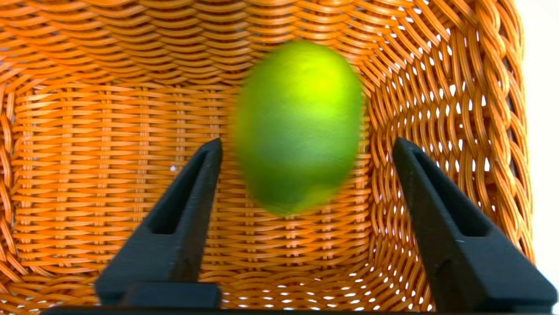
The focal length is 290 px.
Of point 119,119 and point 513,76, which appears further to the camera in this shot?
point 119,119

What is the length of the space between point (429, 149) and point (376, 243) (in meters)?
0.070

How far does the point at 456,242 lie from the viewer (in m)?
0.079

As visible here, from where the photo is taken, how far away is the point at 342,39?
0.506 feet

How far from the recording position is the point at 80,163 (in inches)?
6.99

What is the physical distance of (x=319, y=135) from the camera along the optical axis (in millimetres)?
135

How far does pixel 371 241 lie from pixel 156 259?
14.5cm

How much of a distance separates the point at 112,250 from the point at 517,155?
0.703 ft

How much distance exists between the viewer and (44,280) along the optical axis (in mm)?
166

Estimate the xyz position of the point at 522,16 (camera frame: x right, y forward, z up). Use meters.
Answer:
(0.182, 0.214, 0.110)

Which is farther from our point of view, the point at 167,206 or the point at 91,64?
the point at 91,64

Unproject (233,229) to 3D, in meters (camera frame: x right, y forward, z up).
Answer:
(-0.031, 0.182, -0.043)

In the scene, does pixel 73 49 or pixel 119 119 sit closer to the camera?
pixel 73 49

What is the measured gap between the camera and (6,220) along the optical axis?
16.9 cm

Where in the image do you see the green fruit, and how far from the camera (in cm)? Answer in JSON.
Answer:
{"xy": [299, 126], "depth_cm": 13.4}

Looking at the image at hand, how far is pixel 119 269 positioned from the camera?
71mm

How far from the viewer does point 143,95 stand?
183 millimetres

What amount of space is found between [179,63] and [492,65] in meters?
0.153
